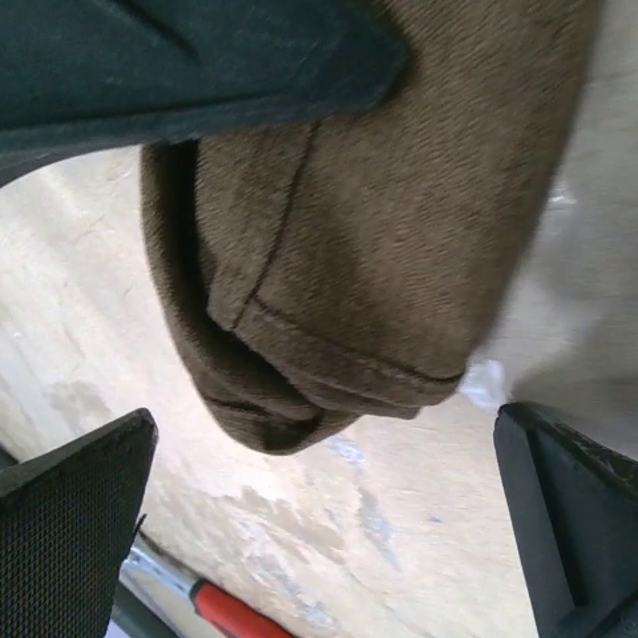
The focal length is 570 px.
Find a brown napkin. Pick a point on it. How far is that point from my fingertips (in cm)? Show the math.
Where the fingertips would meet: at (334, 421), depth ≈ 14.8 cm
Brown napkin: at (334, 265), depth ≈ 12.2 cm
Ahead = object depth - fingertip depth = 12.2 - 14.8 = -2.6 cm
Right of the fingertips ≈ 0.1 cm
Down from the fingertips ≈ -3.8 cm
Straight-line distance = √(ahead² + right² + down²) = √((-2.6)² + 0.1² + (-3.8)²) = 4.6 cm
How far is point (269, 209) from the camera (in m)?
0.12
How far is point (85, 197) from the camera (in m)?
0.21
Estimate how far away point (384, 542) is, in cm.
22.3
